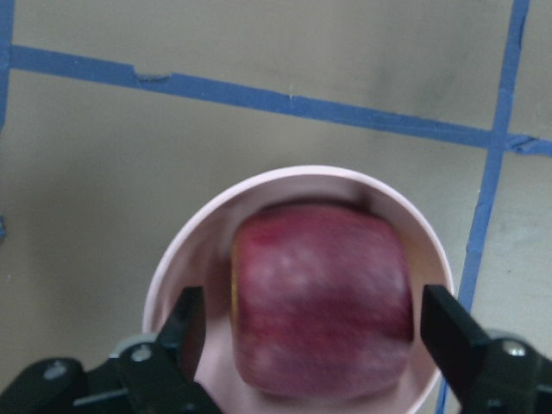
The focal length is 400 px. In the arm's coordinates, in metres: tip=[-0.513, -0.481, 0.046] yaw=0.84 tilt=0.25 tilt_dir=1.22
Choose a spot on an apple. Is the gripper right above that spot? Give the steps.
Apple: at (323, 325)
Going straight down, the gripper lands at: (312, 303)
Error right in the picture ≈ -0.001 m
Error up in the picture ≈ -0.002 m
Picture right, in the arm's axes = (cos(yaw), sin(yaw)) = (cos(0.84), sin(0.84)) = (0.667, 0.745)
Picture up, in the arm's axes = (-sin(yaw), cos(yaw)) = (-0.745, 0.667)
Move = error right × picture right + error up × picture up = -0.001 × (0.667, 0.745) + (-0.002) × (-0.745, 0.667) = (0.001, -0.002) m
Target = tip + move = (-0.513, -0.481) + (0.001, -0.002) = (-0.512, -0.483) m
Distance to move = √(0.001² + (-0.002)²) = 0.002 m
Lined up (within 0.02 m)? 0.002 < 0.02, so yes
